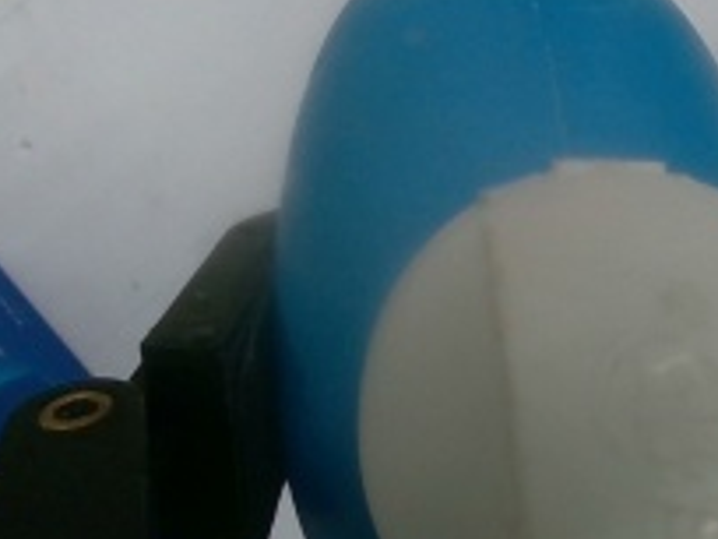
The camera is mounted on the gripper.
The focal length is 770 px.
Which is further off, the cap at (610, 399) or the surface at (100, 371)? The surface at (100, 371)
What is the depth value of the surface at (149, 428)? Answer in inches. About 2.9in
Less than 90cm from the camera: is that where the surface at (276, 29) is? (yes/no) Yes
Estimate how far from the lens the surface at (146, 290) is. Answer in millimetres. About 445mm
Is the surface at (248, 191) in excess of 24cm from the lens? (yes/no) Yes
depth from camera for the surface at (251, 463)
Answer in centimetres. About 7.9cm
